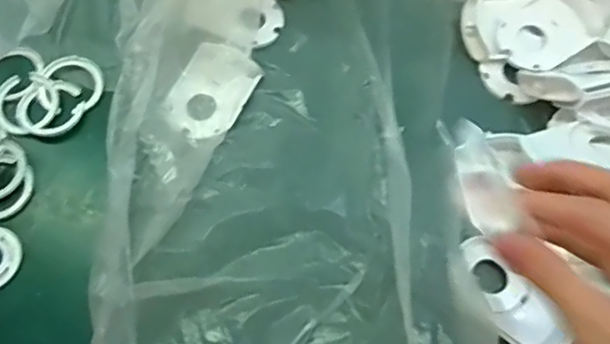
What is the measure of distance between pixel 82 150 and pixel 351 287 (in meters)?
0.222

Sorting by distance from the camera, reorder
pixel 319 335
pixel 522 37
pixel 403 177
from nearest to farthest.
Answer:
1. pixel 319 335
2. pixel 403 177
3. pixel 522 37

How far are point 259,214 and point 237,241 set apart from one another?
24 millimetres

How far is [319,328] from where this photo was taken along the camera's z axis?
15.26 inches

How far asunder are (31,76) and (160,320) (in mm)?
222

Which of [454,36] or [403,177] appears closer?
[403,177]

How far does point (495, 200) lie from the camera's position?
277 mm

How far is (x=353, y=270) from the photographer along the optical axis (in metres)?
0.405

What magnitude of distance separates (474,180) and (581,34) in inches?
11.13

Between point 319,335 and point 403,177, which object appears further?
point 403,177

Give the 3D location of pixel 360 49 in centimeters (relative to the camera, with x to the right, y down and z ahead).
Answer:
(4.5, -10.1, 48.2)

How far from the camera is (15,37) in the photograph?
0.458 m

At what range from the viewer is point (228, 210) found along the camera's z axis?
0.407m

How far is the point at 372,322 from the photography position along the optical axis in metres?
0.393

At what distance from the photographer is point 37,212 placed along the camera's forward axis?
413 millimetres

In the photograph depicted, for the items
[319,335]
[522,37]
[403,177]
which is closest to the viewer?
[319,335]

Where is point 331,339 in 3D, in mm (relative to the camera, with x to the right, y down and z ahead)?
(16, 105, 387)

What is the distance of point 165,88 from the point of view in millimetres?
451

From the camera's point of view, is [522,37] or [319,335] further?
[522,37]

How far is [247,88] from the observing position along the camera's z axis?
46.2 cm

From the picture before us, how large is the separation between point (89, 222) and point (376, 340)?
0.213 metres

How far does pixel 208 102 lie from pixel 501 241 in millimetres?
256

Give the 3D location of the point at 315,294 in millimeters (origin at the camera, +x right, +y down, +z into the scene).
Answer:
(6, 79, 395)
